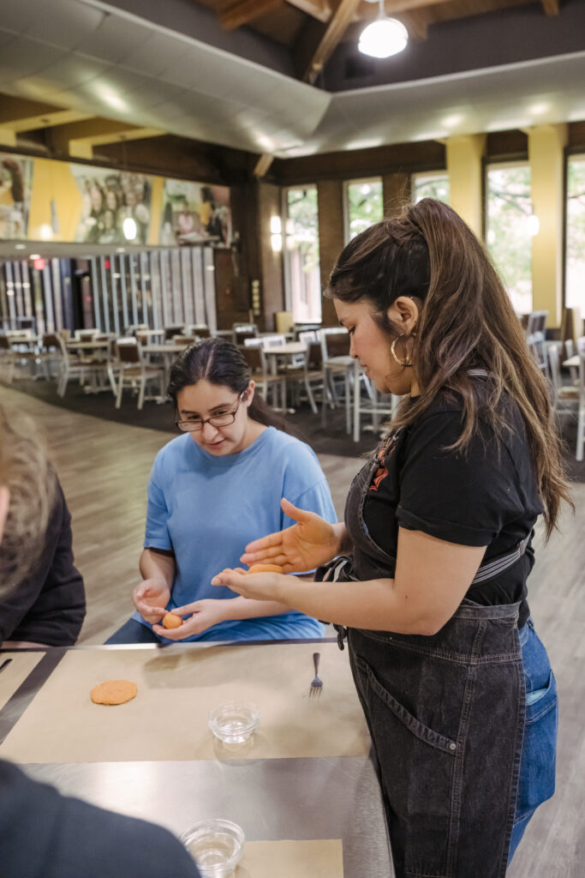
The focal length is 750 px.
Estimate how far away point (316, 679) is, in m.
1.29
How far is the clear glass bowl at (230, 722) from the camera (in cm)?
114.3
